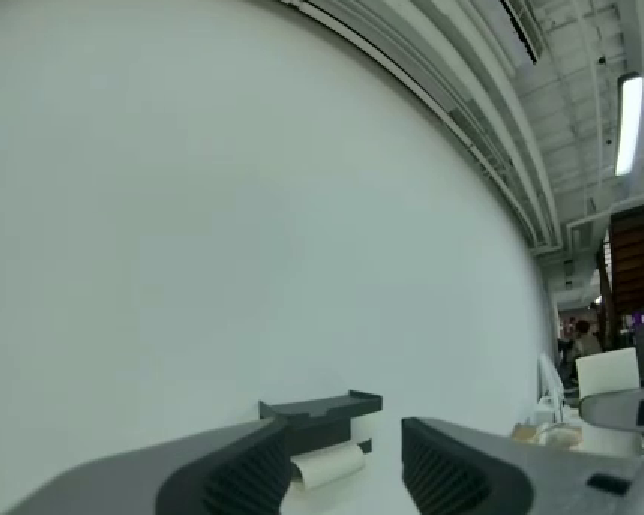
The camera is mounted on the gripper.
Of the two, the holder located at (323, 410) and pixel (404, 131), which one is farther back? pixel (404, 131)
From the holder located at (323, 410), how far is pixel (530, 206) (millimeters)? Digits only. 3041
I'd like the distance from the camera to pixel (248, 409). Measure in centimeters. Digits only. 27.9
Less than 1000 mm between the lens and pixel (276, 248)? yes
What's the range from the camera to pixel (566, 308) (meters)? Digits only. 3.737
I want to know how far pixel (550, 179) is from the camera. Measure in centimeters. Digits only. 179.9
